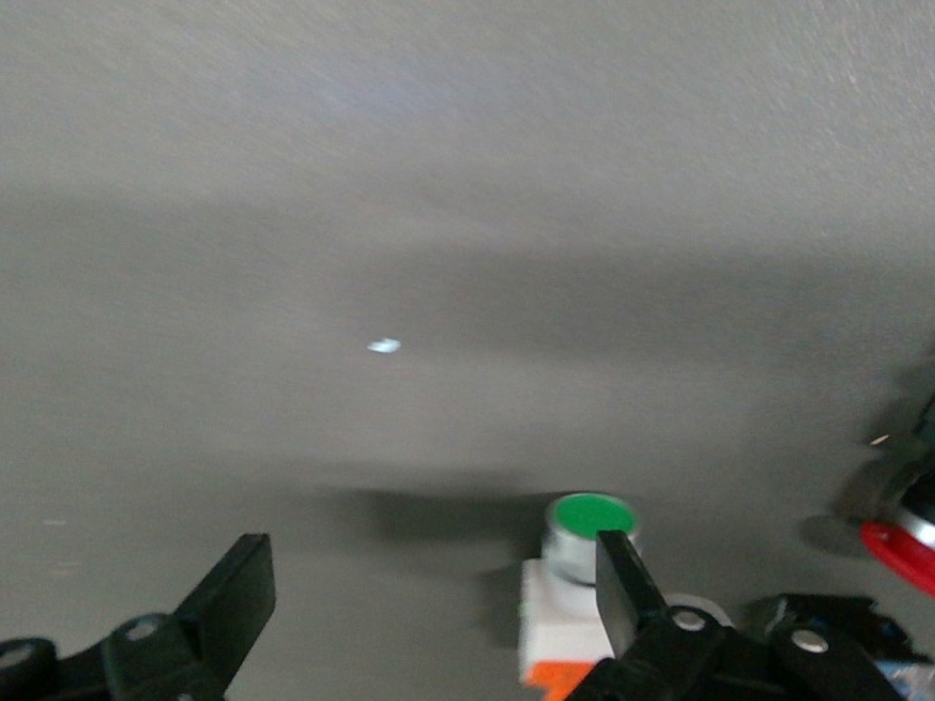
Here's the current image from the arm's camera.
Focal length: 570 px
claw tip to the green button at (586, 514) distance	4.8 cm
